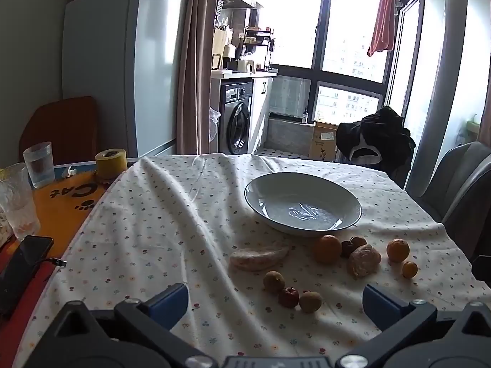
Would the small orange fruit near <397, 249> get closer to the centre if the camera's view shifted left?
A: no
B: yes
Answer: A: no
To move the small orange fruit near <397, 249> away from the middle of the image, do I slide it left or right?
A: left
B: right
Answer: B: right
